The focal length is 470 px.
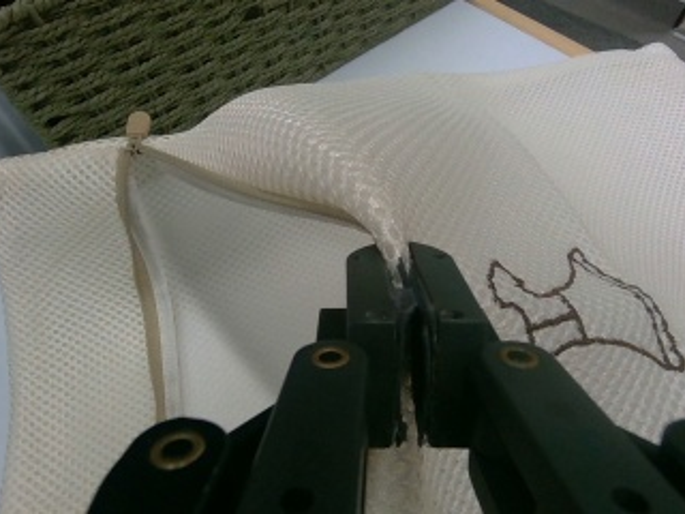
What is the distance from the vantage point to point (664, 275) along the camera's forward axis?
25.4 centimetres

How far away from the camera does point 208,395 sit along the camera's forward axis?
22.9cm

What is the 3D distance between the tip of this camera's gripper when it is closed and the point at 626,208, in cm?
23.2

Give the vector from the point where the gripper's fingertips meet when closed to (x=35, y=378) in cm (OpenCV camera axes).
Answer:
(-16.0, 5.2, 11.6)

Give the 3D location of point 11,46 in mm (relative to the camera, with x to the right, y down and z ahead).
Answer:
(-151, -96, 215)

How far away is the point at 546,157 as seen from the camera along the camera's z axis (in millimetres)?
294

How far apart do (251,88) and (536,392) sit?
0.29 metres

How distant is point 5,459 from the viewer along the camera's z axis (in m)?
0.22

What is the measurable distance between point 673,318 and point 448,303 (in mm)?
223

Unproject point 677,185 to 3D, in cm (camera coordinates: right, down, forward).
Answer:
(20.7, -4.4, 28.0)

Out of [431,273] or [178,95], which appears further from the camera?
[178,95]

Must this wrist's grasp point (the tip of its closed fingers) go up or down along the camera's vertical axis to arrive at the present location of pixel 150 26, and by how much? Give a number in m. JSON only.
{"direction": "up", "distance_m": 0.128}

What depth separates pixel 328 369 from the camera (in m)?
0.07

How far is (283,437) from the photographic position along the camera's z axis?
57 millimetres

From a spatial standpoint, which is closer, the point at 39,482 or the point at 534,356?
the point at 534,356

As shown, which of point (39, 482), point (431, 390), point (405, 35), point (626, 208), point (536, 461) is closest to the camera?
point (536, 461)

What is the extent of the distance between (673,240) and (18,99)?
0.36 m

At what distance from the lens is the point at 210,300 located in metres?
0.24

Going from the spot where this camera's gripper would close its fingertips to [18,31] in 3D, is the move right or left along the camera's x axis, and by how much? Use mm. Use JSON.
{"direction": "left", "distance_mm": 159}

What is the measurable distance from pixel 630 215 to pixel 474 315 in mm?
249

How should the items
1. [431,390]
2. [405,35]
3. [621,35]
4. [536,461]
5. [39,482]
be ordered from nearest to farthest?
1. [536,461]
2. [431,390]
3. [39,482]
4. [405,35]
5. [621,35]

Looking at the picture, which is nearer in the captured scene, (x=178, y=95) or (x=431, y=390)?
(x=431, y=390)

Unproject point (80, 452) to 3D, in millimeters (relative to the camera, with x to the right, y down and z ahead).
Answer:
(-120, 90, 215)

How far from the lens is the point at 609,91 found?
0.32 m

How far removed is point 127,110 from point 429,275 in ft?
0.79

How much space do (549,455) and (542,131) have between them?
0.29m

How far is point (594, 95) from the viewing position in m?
0.32
